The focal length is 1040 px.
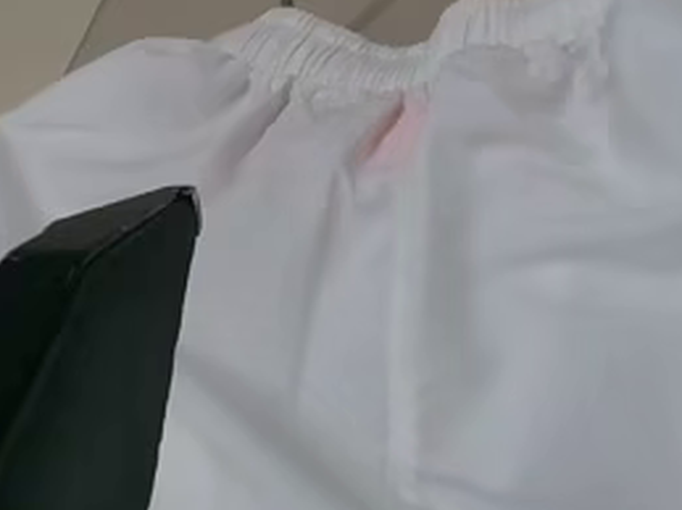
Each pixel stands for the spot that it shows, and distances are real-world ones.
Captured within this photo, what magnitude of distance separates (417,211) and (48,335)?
222 mm

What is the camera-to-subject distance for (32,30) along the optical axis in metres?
0.521

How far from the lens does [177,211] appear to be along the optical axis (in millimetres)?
101

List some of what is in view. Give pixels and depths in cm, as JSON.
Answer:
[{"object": "shorts", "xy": [596, 219], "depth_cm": 26.7}]

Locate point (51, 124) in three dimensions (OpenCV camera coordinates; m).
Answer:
(-0.102, -0.047, 0.374)

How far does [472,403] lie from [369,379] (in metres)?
0.028

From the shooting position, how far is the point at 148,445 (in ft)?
0.302

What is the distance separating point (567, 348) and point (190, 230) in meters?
0.166

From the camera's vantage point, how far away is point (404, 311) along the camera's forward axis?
275 millimetres

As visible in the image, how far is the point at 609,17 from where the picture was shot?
29.4cm

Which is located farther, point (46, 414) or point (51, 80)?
point (51, 80)

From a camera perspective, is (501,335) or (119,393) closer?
(119,393)

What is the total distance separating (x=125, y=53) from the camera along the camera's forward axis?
1.228 feet

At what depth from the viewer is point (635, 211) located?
263mm

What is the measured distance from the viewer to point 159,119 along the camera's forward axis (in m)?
0.366

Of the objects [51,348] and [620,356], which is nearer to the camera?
[51,348]

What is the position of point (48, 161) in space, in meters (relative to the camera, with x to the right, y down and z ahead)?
(-0.101, -0.033, 0.369)

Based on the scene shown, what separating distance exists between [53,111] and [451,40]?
0.477 ft
